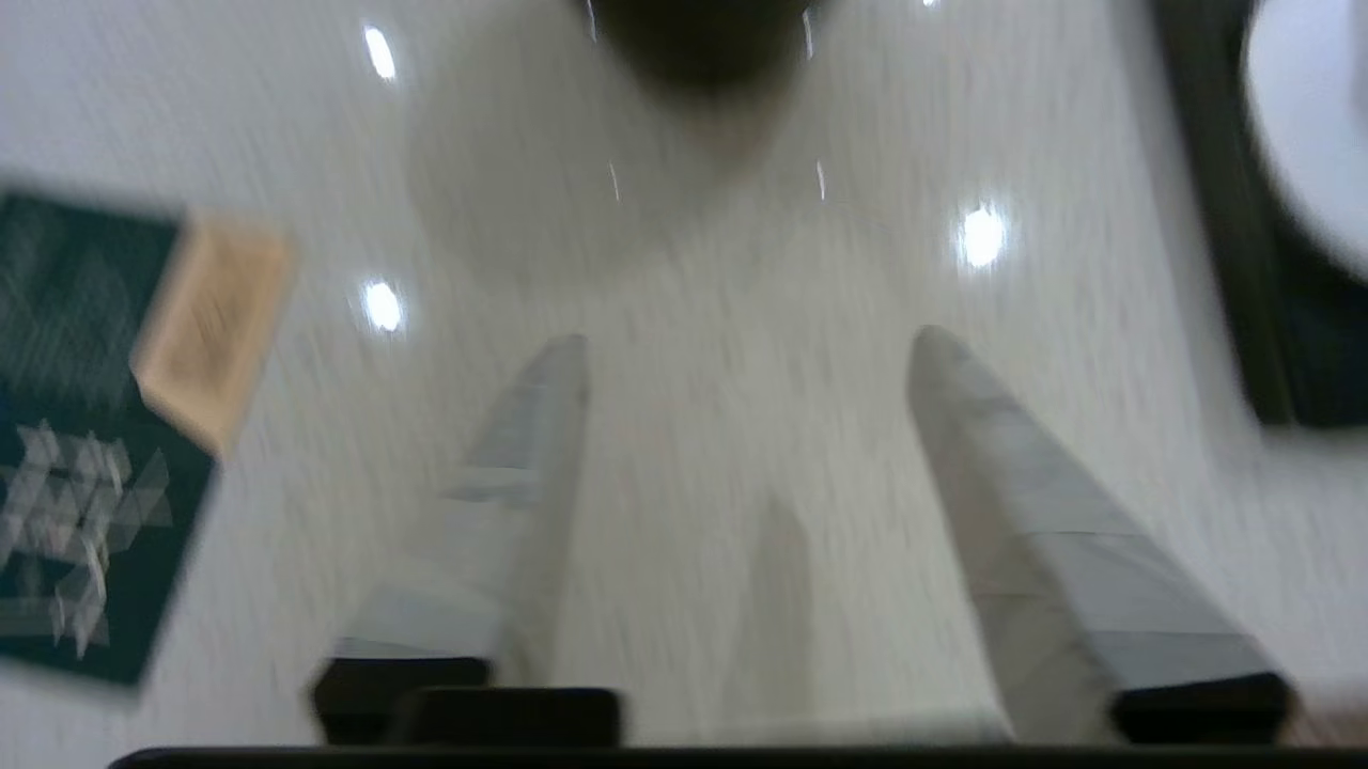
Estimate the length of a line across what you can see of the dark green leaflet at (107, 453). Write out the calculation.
True span ≈ 13.5 cm
Edge pixels: (107, 210), (107, 679)
Span in the image = 679 − 210 = 469 px
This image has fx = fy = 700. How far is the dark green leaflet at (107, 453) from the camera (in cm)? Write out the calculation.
Depth = focal length × true span / span in the image = 700 × 13.5 / 469 = 20.1 cm
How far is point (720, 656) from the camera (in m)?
0.172
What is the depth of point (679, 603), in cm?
17.6
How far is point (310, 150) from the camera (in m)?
0.211
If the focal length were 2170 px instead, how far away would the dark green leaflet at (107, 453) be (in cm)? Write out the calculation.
Depth = focal length × true span / span in the image = 2170 × 13.5 / 469 = 62.5 cm
